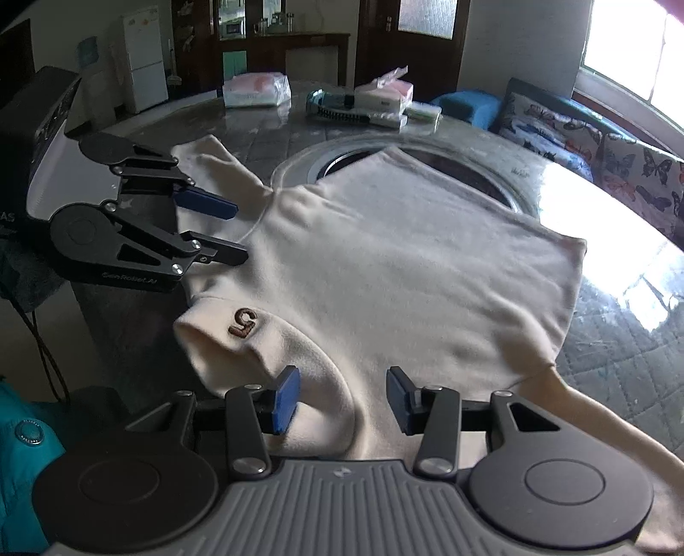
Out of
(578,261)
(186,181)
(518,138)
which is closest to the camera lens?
(186,181)

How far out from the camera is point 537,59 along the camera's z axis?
1.277 meters

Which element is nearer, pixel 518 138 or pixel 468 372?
pixel 468 372

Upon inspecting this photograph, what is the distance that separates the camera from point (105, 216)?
0.147 m

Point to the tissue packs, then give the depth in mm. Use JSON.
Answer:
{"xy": [256, 88], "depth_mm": 518}

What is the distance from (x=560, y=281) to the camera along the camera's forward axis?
0.242 meters

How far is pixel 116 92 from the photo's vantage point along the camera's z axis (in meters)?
2.616

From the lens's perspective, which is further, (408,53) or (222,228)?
(408,53)

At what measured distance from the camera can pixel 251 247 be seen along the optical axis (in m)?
0.242

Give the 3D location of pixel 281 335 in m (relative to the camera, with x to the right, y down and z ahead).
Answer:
(-0.036, 0.023, 0.186)

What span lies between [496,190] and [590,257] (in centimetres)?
15.2

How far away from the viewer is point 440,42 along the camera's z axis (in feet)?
5.638

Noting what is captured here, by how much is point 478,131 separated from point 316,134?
13.02 inches

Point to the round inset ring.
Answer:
(427, 149)

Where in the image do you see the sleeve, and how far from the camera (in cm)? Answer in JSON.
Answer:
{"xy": [599, 419], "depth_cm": 15.0}

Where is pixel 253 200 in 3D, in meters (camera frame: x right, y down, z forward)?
(-0.084, -0.091, 0.283)

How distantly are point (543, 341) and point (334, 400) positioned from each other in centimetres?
15.2

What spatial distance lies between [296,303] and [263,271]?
0.127ft

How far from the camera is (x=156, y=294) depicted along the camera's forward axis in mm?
220

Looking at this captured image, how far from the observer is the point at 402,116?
1.571 ft
